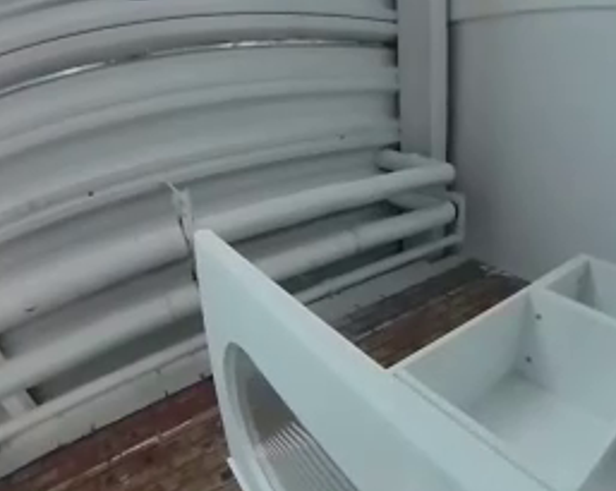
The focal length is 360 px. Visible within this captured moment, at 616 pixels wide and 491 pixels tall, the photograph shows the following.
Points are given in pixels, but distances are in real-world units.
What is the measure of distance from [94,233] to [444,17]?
4.977 ft

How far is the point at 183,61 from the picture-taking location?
1222 mm

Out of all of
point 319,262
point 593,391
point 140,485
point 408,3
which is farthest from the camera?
point 408,3

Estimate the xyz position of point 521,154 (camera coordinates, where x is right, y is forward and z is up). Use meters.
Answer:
(0.801, 1.269, 0.392)

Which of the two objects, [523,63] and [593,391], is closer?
[593,391]

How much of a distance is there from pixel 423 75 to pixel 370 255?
802 millimetres

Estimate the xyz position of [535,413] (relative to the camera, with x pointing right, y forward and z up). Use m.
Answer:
(0.501, 0.638, -0.364)

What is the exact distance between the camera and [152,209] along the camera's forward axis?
128.8cm

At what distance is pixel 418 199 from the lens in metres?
1.52

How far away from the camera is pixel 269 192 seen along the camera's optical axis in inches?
58.87

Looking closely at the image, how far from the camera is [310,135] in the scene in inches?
59.20

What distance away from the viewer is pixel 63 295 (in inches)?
32.32

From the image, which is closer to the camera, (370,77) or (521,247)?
(521,247)

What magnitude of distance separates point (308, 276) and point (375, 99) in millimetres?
902

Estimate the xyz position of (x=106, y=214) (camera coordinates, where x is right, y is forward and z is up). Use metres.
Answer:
(-0.666, 1.210, 0.121)

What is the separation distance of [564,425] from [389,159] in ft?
4.34

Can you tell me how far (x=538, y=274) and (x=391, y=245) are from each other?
632mm

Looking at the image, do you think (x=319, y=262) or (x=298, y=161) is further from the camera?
(x=298, y=161)

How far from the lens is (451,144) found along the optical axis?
1580 millimetres

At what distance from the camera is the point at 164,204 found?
1306mm

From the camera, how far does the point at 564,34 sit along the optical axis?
3.300 feet

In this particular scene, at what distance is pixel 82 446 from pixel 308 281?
0.85 metres

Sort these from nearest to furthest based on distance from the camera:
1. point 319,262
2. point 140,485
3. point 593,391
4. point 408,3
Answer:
1. point 593,391
2. point 140,485
3. point 319,262
4. point 408,3
